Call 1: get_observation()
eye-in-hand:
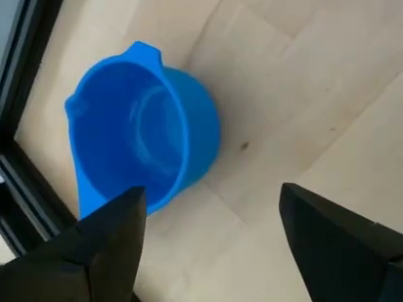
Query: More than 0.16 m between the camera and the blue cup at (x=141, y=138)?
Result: yep
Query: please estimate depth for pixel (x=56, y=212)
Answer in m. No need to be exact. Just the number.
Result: 0.26
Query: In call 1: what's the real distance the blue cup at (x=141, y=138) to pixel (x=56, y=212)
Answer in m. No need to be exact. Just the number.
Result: 0.11
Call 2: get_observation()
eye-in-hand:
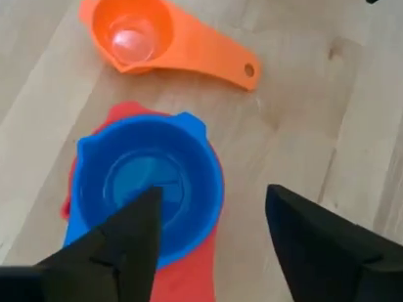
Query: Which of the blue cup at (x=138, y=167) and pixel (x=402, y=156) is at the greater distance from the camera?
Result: pixel (x=402, y=156)
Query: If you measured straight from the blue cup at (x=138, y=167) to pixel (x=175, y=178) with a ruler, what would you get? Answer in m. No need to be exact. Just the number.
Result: 0.02
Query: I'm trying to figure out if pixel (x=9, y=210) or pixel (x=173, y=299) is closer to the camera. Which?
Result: pixel (x=173, y=299)
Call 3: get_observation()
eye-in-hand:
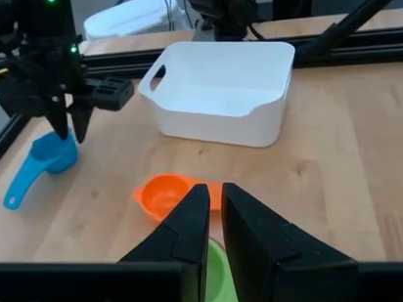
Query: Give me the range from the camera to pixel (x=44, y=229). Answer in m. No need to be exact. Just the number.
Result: 0.39
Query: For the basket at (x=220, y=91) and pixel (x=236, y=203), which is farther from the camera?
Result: basket at (x=220, y=91)
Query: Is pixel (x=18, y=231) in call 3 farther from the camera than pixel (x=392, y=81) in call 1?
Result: yep
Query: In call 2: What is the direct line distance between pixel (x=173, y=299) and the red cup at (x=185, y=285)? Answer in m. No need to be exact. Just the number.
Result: 0.01
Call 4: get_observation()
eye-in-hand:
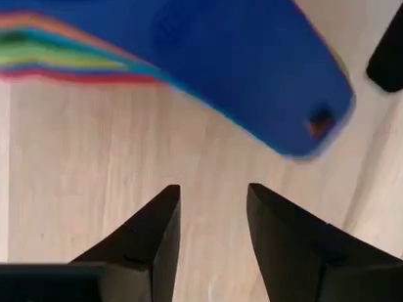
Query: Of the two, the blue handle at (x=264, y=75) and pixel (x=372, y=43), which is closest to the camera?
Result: blue handle at (x=264, y=75)
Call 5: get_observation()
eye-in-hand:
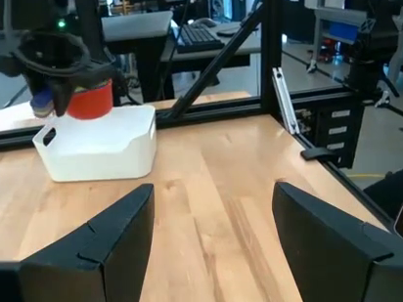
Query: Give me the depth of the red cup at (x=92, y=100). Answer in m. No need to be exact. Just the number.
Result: 0.48
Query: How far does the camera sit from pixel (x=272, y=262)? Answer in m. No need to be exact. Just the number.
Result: 0.37
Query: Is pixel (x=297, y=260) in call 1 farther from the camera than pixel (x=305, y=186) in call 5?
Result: nope
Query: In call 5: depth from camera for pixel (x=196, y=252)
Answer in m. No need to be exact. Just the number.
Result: 0.39
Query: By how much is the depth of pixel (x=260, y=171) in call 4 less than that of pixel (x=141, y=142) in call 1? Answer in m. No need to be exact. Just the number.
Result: 0.03
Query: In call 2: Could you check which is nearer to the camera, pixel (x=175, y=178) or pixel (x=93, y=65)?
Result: pixel (x=175, y=178)
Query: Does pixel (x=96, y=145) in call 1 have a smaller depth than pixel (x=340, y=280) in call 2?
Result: nope
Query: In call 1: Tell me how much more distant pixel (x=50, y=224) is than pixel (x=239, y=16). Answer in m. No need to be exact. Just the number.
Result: 0.08
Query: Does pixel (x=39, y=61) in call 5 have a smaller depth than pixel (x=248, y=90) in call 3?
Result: yep
